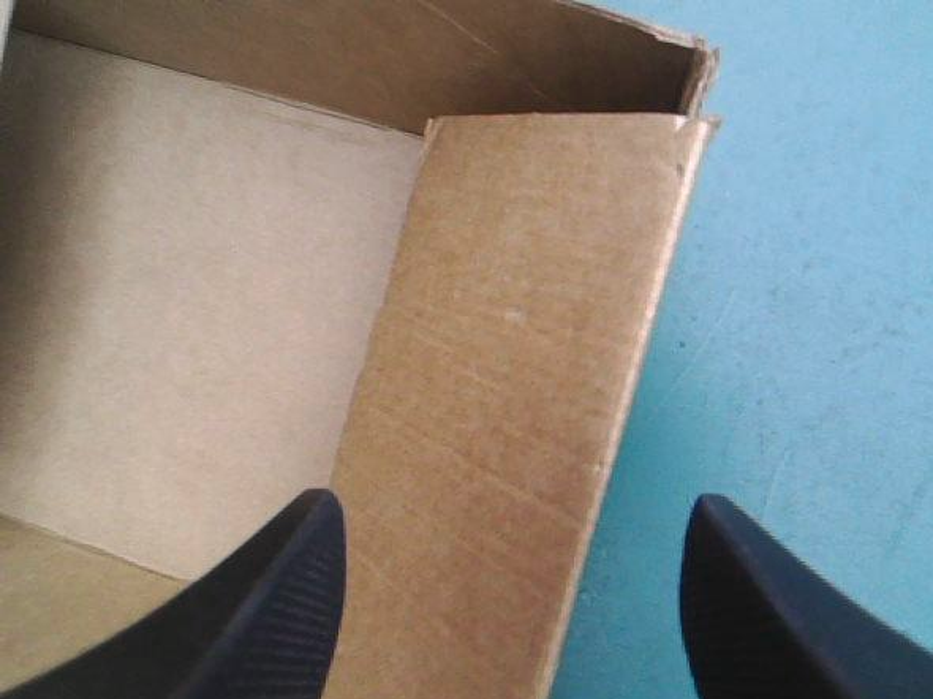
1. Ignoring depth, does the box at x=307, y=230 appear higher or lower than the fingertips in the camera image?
Higher
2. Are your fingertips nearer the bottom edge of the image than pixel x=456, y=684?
No
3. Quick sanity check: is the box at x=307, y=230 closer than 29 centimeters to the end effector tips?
Yes
